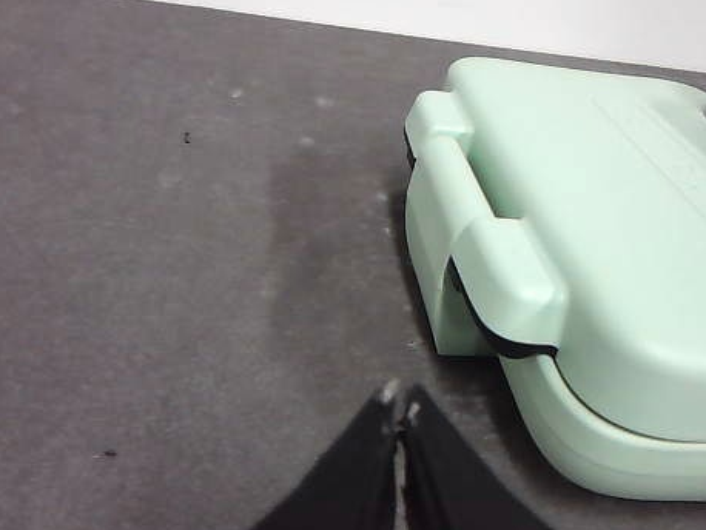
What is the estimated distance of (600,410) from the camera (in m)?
0.213

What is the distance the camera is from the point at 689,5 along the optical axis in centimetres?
71.4

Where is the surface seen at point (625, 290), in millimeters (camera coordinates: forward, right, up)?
(217, 86, -8)

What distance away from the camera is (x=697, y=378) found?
7.78 inches

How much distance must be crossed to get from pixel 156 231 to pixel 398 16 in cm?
43.2

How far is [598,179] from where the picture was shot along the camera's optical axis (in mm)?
280

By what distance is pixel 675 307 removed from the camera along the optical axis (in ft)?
0.701

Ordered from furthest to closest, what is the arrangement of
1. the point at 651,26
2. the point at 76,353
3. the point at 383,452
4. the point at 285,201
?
the point at 651,26
the point at 285,201
the point at 76,353
the point at 383,452

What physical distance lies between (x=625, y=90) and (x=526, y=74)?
58mm

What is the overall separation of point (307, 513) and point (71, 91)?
452 millimetres

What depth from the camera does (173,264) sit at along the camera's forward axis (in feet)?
1.107

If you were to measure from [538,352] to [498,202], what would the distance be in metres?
0.077

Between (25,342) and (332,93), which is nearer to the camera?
(25,342)

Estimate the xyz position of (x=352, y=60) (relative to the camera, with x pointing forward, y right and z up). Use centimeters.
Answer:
(60.8, -0.1, 17.9)

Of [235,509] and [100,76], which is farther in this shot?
[100,76]

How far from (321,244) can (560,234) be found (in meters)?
0.155

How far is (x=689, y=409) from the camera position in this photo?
203 mm

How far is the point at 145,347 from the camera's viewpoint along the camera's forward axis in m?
0.290

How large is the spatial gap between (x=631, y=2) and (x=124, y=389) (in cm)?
65.8

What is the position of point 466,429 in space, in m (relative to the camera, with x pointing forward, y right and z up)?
(0.278, 0.045, -0.065)

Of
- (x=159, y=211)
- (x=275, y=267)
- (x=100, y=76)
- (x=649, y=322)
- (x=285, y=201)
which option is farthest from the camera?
(x=100, y=76)

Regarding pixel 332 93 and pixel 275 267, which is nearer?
pixel 275 267

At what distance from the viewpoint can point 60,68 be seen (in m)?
0.499
